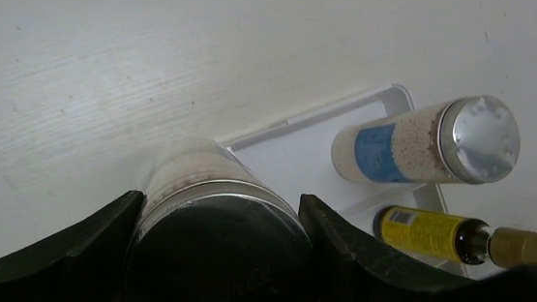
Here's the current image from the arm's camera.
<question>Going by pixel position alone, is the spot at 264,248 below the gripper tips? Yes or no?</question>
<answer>Yes</answer>
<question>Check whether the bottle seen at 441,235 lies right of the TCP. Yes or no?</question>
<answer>Yes</answer>
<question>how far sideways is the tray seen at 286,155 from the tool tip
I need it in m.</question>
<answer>0.054 m to the right</answer>
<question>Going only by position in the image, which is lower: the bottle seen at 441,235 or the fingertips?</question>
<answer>The bottle seen at 441,235</answer>
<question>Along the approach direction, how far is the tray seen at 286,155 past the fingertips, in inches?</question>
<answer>Approx. 6.1 in</answer>
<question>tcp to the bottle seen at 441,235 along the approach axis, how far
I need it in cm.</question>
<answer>Approx. 6.6 cm</answer>
